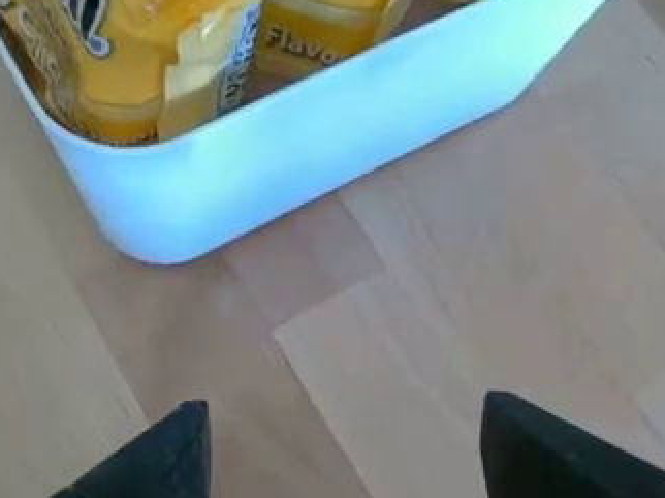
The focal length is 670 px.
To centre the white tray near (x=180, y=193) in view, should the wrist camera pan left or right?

left

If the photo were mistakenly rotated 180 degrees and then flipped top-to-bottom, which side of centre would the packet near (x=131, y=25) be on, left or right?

right

